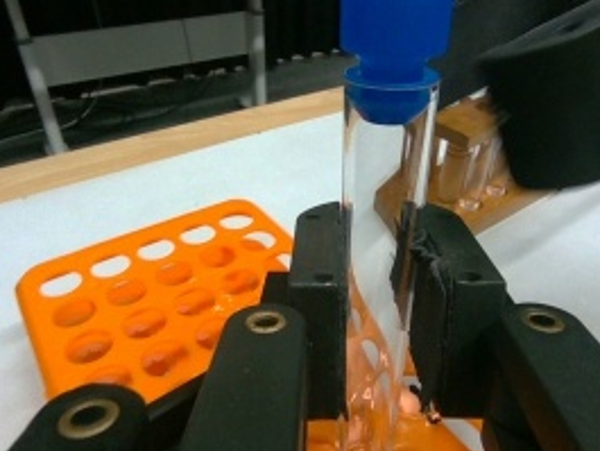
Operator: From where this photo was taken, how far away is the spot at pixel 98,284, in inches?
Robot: 9.1 inches
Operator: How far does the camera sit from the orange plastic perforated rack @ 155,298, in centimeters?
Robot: 22.2 centimeters
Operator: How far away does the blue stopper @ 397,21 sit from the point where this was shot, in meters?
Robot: 0.057 meters
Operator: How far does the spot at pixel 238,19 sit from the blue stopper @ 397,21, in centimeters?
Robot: 192.0 centimeters
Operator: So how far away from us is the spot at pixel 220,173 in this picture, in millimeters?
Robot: 405 millimeters
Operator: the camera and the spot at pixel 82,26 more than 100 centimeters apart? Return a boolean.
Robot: True
